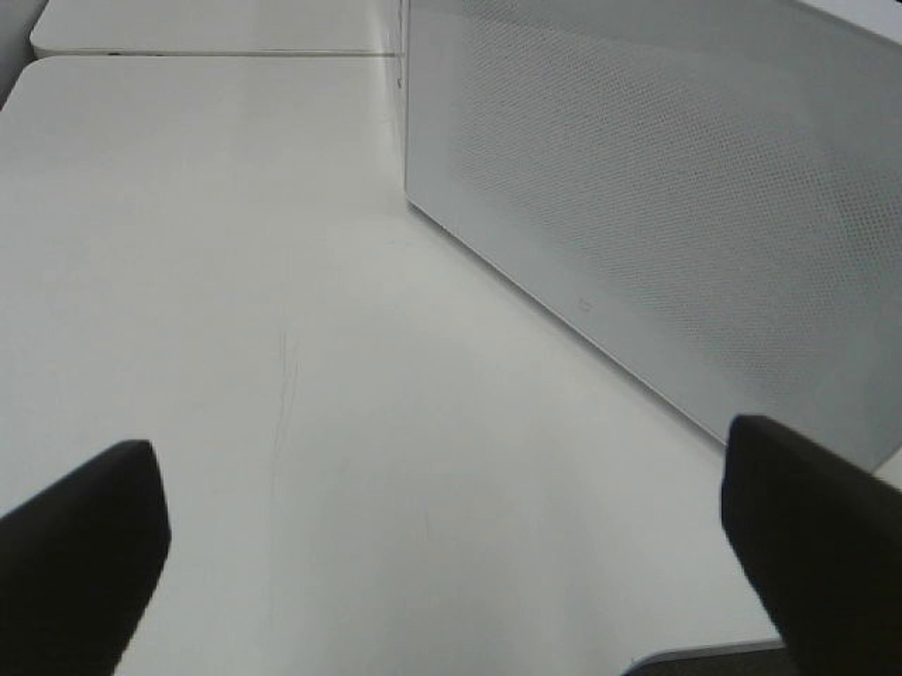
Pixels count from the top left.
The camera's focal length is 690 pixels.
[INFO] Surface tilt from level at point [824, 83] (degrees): 89
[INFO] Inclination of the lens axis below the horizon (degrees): 51
